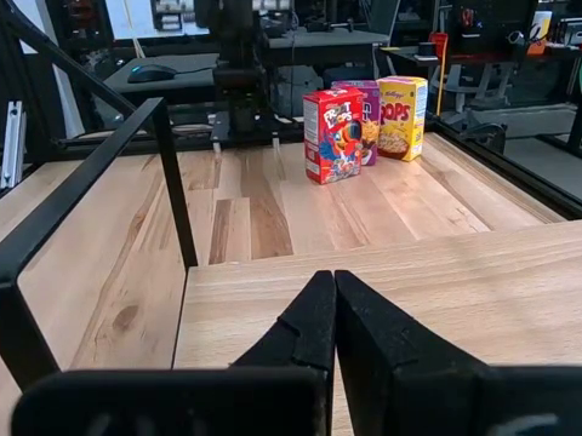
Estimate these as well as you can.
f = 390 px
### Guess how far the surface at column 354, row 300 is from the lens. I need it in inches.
approximately 3.3 inches

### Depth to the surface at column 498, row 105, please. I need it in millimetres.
approximately 3570 millimetres

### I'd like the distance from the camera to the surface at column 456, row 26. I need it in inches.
approximately 89.6 inches

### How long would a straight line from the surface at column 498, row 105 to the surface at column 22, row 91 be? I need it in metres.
approximately 3.843 metres

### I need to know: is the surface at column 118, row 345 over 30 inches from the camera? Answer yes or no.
no

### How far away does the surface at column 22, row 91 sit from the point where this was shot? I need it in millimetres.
approximately 650 millimetres

